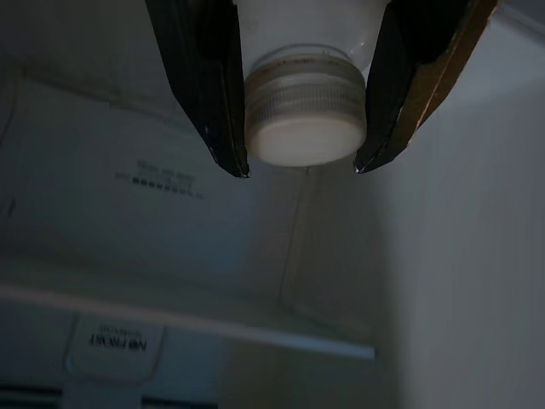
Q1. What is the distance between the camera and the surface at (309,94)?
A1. around 7.9 cm

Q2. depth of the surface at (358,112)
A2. around 8.2 cm

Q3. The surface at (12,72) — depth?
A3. around 35.4 cm

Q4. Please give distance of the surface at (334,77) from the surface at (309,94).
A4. around 0.7 cm

